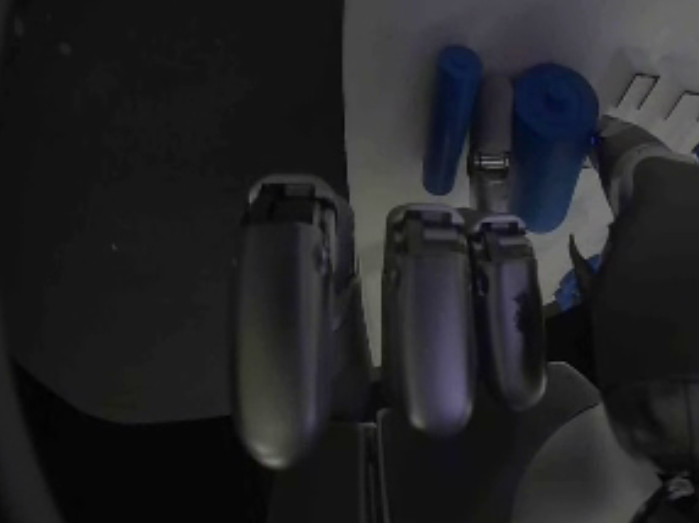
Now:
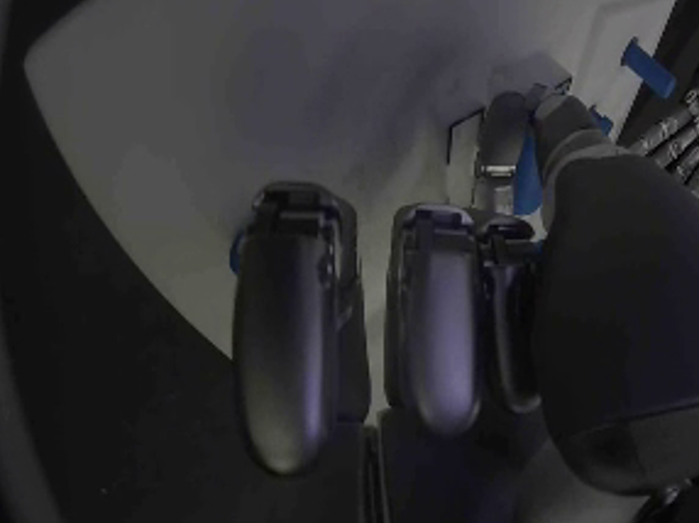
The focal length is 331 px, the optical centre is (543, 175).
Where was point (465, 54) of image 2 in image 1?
[653, 25]
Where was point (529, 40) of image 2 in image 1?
[690, 46]
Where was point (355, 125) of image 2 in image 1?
[567, 22]
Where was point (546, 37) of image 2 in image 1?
out of view
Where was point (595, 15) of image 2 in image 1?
out of view
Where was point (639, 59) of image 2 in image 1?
out of view
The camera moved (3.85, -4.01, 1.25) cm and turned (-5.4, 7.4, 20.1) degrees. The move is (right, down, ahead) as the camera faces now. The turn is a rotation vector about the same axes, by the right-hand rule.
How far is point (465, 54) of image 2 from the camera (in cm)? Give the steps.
Same point in image 1: (653, 25)
Lens distortion: too large to triangulate
Estimated depth ≈ 12.4 cm
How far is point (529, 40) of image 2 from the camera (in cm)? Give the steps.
Same point in image 1: (690, 46)
Lens distortion: too large to triangulate
Estimated depth ≈ 15.0 cm
